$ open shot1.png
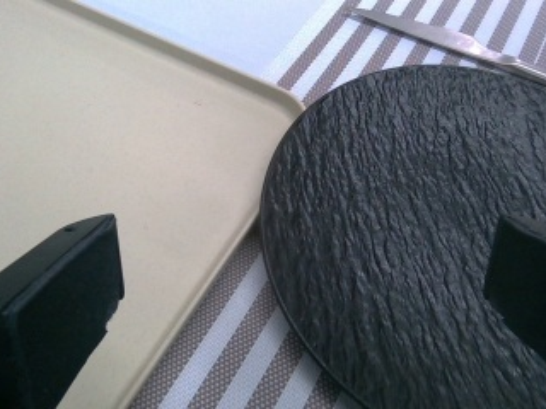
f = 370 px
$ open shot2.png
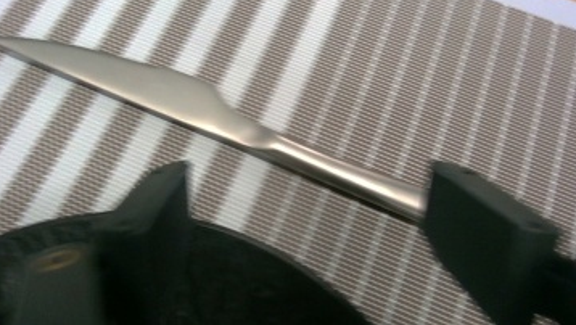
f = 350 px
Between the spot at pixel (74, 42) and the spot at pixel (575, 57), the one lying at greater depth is the spot at pixel (575, 57).
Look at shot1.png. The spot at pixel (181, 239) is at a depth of 207 millimetres.
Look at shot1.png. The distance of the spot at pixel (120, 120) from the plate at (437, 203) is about 205 millimetres.
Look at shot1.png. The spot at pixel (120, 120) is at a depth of 247 millimetres.
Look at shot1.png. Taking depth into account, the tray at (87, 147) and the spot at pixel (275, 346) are 171 millimetres apart.
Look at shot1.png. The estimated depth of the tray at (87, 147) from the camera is 237 millimetres.
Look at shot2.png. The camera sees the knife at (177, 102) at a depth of 144 millimetres.
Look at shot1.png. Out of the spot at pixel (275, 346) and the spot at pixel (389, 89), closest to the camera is the spot at pixel (275, 346).
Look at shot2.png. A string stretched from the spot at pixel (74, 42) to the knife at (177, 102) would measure 55 millimetres.
